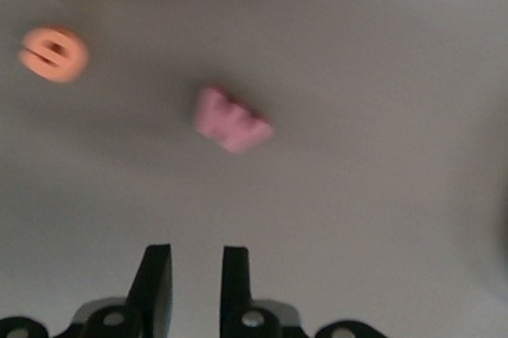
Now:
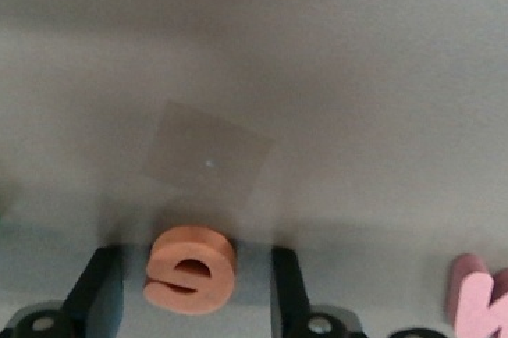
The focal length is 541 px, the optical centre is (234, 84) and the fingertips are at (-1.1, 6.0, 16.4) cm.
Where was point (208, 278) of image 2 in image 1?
[65, 58]
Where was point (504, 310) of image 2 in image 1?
[227, 118]
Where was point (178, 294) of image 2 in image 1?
[45, 64]
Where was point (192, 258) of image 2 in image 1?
[57, 43]
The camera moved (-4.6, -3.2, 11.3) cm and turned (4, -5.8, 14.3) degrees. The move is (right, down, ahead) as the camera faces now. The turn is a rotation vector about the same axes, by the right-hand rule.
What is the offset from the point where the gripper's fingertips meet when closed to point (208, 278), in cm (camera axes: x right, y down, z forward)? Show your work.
Match in image 1: (65, 58)
Lens distortion: small
Without the rotation = (65, 58) rotated by (-4, 5.8, -14.3) degrees = (126, 130)
Shift in y = 130 − 278 = -148 px
Pixels from centre = 130 − 84 = 46 px
Depth = (focal length × move down − pixels from centre × move ahead) / shift = (541 × (-3.2) − 46 × 11.3) / (-148) = (-1731.2 − 519.8) / (-148) = -2251 / (-148) = 15.2 cm
Right of the camera = (x − centre x) × depth / focal length = (208 − 234) × 15.2 / 541 = -0.7 cm
Down from the camera = (y − centre y) × depth / focal length = (278 − 84) × 15.2 / 541 = 5.5 cm
From the fingertips = (right, down, depth) − fingertips = (-0.7, 5.5, 15.2) − (-1.1, 6.0, 16.4) = (0.4, -0.5, -1.2) cm
Between the fingers? yes
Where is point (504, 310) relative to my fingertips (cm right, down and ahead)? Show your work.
Match in image 1: (227, 118)
Lens distortion: small
Without the rotation = (227, 118) rotated by (-4, 5.8, -14.3) degrees = (295, 150)
Shift in x = 295 − 504 = -209 px
Pixels from centre = 295 − 234 = 61 px
Depth = (focal length × move right − pixels from centre × move ahead) / shift = (541 × (-4.6) − 61 × 11.3) / (-209) = (-2488.6 − 689.3) / (-209) = -3177.9 / (-209) = 15.2 cm
Right of the camera ≈ 7.7 cm
Down from the camera ≈ 6.5 cm
From the fingertips = (right, down, depth) − fingertips = (7.7, 6.5, 15.2) − (-1.1, 6.0, 16.4) = (8.8, 0.5, -1.2) cm
Between the fingers? no
